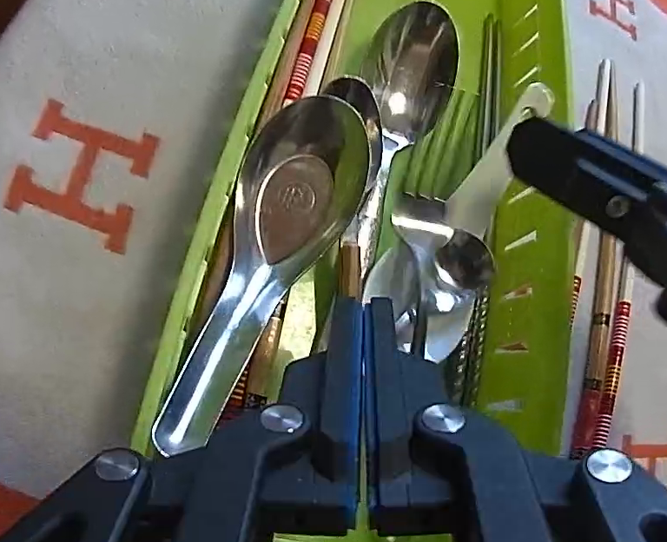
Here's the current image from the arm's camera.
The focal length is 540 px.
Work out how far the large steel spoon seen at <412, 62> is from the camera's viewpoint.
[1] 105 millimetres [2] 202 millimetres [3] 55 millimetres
2
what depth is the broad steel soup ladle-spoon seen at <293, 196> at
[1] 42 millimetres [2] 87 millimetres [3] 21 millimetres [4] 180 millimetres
4
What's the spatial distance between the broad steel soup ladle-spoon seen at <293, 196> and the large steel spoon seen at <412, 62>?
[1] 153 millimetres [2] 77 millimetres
2
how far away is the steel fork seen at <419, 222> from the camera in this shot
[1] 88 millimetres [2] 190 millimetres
2
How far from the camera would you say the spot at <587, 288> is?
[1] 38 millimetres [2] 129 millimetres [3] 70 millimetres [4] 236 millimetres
4
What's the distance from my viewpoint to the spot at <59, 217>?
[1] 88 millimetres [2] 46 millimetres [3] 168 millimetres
3
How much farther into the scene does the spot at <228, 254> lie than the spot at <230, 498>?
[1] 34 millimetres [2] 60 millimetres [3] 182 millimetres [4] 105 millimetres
4
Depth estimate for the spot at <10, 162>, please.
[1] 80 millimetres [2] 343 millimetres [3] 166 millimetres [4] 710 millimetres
3
